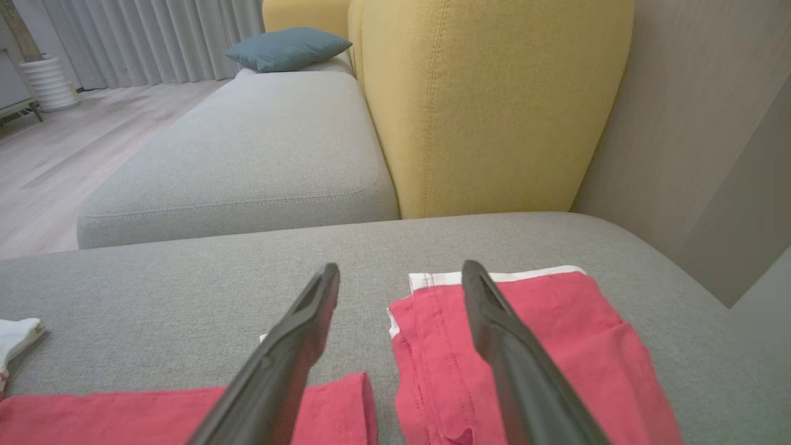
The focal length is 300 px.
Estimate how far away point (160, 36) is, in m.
2.77
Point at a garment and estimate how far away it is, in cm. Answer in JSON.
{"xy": [446, 397], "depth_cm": 16.1}
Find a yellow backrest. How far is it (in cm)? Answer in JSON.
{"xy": [492, 73], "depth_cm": 38.1}
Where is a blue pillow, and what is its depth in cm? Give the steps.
Pixel: (292, 48)
Endpoints: (233, 59), (346, 39)
Span in pixels = √((346 - 233)² + (59 - 39)²) = 115 px
Actual span ≈ 54.5 cm
Distance = focal length × actual span / span in pixels = 300 × 54.5 / 115 = 142.2 cm
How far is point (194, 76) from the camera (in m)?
3.00
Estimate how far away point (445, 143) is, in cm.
43.8
